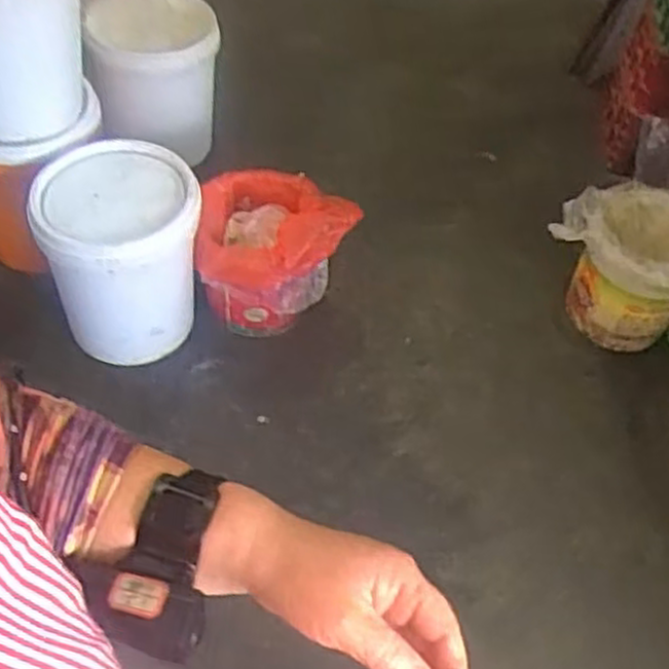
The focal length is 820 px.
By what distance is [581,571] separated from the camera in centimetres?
148.7

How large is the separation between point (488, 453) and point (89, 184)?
909 mm

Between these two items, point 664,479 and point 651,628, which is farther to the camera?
point 664,479

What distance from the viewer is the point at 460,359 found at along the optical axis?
5.977 ft

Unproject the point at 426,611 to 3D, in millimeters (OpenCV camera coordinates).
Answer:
(48, 145, 432)

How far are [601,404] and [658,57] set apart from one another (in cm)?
94.4

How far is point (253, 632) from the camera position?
51.00 inches

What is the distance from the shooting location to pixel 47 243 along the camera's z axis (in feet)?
4.644

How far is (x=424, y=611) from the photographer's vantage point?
0.433m

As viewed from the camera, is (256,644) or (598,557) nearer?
(256,644)

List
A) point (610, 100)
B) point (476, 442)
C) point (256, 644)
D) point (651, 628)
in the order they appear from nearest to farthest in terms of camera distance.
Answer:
point (256, 644) < point (651, 628) < point (476, 442) < point (610, 100)

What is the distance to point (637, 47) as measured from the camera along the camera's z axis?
228.3 centimetres

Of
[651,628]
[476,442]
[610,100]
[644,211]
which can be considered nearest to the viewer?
[651,628]

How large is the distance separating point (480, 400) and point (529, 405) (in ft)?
0.340

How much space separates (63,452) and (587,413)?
144.3 centimetres

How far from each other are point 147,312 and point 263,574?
3.935ft

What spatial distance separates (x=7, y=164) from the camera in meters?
1.526

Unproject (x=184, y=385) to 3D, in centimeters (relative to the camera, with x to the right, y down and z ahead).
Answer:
(-31.0, 10.6, 169.2)

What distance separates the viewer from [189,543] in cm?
43.8

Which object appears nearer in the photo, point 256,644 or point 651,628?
point 256,644

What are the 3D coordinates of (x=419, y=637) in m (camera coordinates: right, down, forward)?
(0.045, 0.159, 0.435)

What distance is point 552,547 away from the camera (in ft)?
4.941

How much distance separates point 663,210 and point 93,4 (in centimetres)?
130.9
